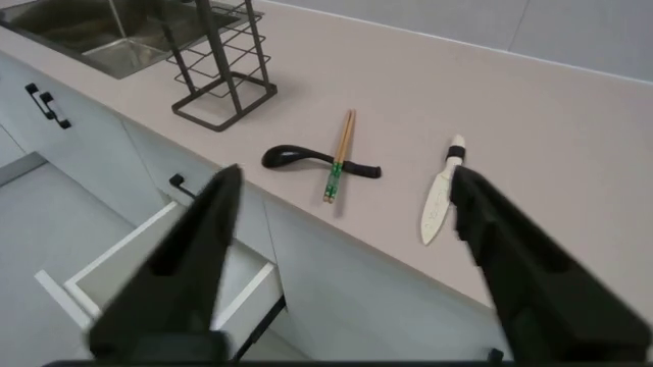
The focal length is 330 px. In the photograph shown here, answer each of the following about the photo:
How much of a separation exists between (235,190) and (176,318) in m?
0.052

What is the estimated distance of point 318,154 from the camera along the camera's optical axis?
0.450 metres

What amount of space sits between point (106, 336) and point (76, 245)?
1.582 meters

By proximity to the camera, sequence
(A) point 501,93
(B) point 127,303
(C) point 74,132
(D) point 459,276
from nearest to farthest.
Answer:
1. (B) point 127,303
2. (D) point 459,276
3. (A) point 501,93
4. (C) point 74,132

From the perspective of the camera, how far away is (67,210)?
143.4 cm

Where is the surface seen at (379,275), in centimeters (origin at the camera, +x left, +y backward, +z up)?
(-6.8, -43.7, -11.6)

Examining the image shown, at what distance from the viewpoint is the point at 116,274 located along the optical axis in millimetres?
741

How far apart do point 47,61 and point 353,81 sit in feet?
2.274

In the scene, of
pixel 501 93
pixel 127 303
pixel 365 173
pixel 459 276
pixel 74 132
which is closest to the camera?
pixel 127 303

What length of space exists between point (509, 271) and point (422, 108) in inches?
20.64

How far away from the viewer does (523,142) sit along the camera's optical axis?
51.0 cm

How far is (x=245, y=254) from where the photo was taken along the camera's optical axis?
0.850 meters

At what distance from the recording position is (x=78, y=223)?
1382mm

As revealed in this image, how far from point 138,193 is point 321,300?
651mm

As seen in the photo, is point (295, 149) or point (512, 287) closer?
point (512, 287)

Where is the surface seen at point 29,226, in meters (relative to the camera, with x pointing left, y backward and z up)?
(1.239, -1.381, -0.164)

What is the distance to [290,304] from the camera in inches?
29.64

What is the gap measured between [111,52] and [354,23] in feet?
2.938

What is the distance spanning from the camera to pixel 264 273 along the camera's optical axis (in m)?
0.667

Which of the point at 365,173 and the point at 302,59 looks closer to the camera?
the point at 365,173

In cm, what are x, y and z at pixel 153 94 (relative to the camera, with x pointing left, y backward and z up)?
(32.3, -62.0, 17.3)

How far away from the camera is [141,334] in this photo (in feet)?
0.211

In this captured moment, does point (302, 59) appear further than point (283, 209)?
Yes
